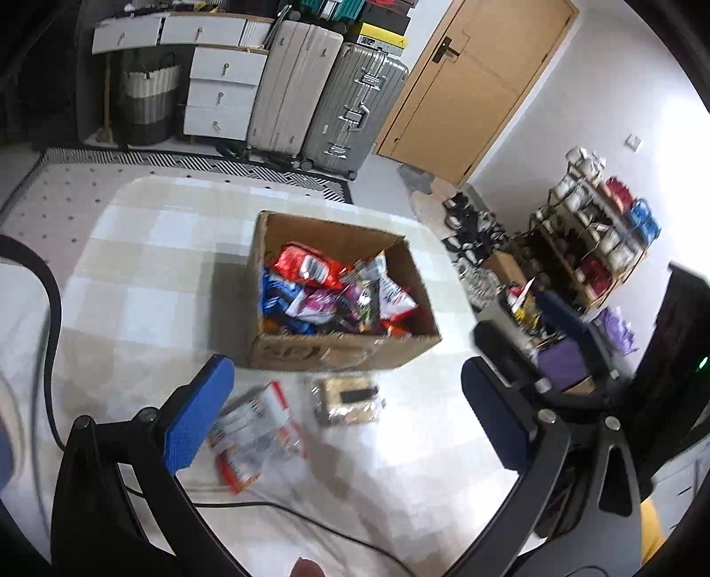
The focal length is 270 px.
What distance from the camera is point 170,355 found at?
271mm

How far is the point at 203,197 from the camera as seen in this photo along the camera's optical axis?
0.43 m

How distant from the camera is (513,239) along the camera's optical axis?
1.85 m

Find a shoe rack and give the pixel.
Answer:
[590,240]

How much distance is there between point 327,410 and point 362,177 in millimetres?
1729

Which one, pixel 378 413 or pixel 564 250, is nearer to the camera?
pixel 378 413

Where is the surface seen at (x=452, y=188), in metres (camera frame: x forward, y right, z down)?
(2.482, 1.052, -0.923)

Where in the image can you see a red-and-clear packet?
[255, 433]

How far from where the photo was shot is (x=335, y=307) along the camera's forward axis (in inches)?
12.38

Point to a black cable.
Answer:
(266, 503)

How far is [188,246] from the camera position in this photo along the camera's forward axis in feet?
1.21

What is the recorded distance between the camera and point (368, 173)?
1.87 metres

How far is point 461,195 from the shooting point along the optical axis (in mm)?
2188

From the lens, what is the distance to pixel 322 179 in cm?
157.7

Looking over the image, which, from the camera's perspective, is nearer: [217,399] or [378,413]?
[217,399]

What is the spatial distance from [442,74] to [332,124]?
1139 millimetres

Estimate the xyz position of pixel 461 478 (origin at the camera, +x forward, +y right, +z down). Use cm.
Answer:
(30.4, 17.1, 29.7)

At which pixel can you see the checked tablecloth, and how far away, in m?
(147, 271), 0.316 m

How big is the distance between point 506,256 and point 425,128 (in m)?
1.27

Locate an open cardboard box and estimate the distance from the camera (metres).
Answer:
(342,353), 0.291 metres

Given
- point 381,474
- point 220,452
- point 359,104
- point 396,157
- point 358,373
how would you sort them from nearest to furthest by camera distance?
1. point 220,452
2. point 381,474
3. point 358,373
4. point 359,104
5. point 396,157

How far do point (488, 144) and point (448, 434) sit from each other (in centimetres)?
272.6
